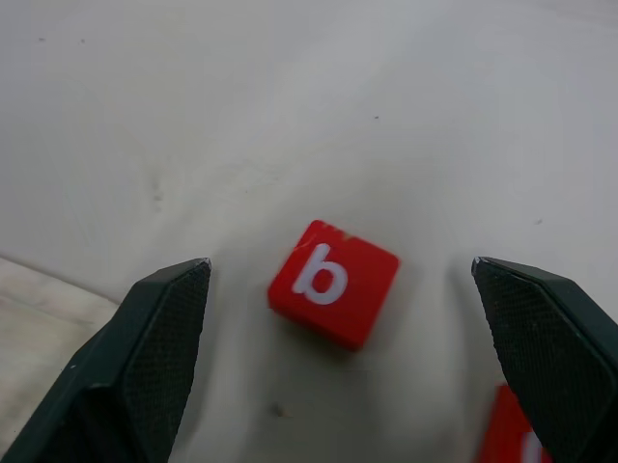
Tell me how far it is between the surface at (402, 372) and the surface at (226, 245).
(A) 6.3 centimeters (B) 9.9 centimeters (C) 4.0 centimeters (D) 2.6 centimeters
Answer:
A
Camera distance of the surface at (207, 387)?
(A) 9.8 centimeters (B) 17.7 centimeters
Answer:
A
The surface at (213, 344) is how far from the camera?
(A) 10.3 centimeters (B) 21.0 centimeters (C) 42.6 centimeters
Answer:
A
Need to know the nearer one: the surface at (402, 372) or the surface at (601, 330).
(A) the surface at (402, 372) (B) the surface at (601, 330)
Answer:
B
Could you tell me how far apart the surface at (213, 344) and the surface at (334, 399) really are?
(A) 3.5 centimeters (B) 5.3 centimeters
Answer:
A
